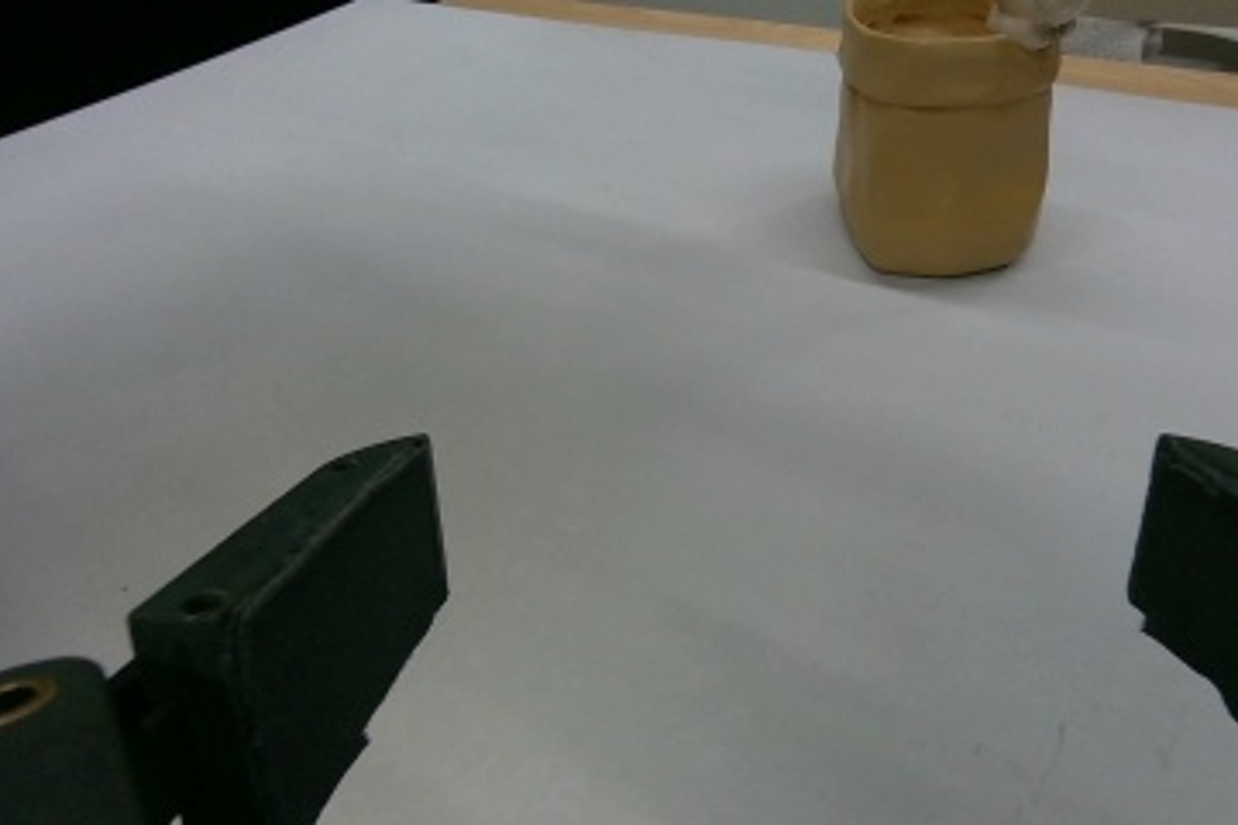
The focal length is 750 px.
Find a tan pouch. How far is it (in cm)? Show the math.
Position in the image: (947, 87)
Edge pixels: (839, 131), (1045, 143)
Span in the image = √((1045 - 839)² + (143 - 131)²) = 206 px
Physical span ≈ 6.4 cm
Distance = focal length × physical span / span in the image = 750 × 6.4 / 206 = 23.3 cm
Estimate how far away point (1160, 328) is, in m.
0.229
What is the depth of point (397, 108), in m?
0.416
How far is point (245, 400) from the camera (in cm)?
24.4
